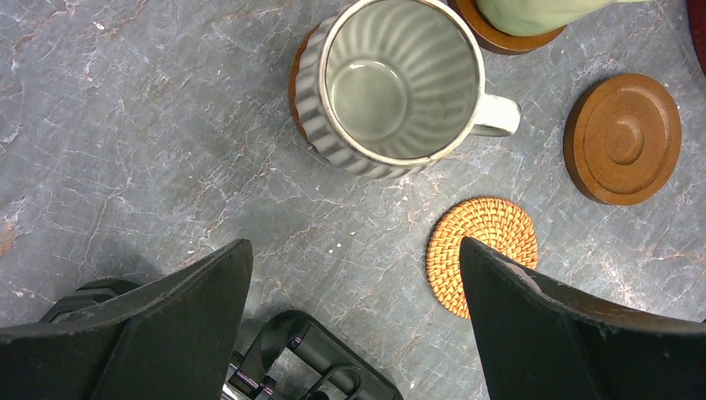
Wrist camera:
Along the gripper's pointing direction, how far is the fingertip plane from the round brown wooden coaster at (623,124)? Use centimetres.

approximately 15.9 centimeters

Determine the axial distance between the fingertips and the grey ribbed ceramic mug at (393,102). Use centimetres.

approximately 13.2 centimeters

Looking at the image, is the grey ribbed ceramic mug at (393,102) situated on the gripper's left or right?

right

